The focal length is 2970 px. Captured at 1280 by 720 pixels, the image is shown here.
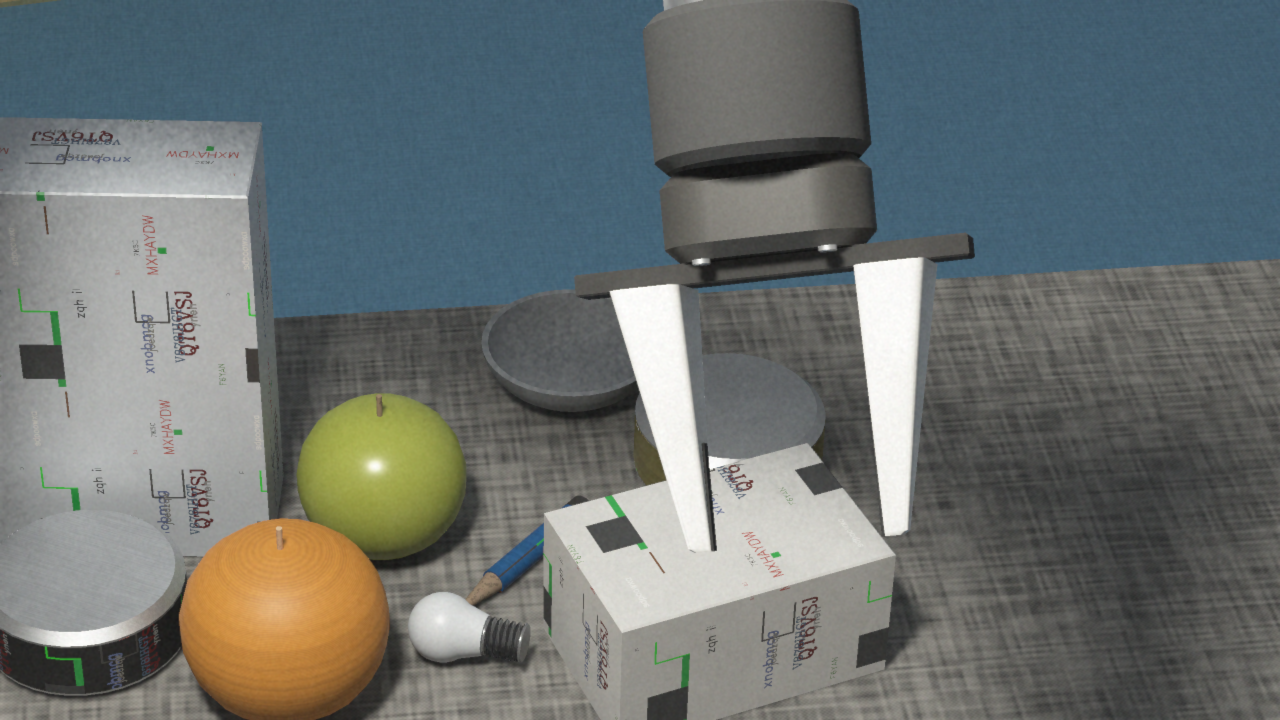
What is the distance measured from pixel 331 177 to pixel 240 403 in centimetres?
152.1

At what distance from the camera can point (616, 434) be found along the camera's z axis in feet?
4.46

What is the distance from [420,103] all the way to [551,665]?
1662mm

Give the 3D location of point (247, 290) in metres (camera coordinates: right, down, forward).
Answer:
(-0.158, -0.028, 1.200)

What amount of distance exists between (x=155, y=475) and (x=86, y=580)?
61mm

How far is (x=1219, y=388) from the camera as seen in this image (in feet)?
4.59

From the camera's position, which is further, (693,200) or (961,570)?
(961,570)

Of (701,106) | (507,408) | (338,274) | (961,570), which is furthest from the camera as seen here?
(338,274)

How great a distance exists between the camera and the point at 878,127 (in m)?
2.83

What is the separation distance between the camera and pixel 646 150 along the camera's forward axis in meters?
2.79

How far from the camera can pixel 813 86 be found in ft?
2.54

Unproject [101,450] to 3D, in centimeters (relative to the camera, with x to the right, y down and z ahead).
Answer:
(-22.6, 3.8, 124.9)

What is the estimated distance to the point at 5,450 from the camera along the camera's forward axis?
1249 mm

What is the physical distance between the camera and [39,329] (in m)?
1.21

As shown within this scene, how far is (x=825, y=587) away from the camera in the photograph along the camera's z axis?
119.3 centimetres

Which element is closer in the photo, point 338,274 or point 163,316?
point 163,316

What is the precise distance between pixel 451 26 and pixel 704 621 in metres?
1.85
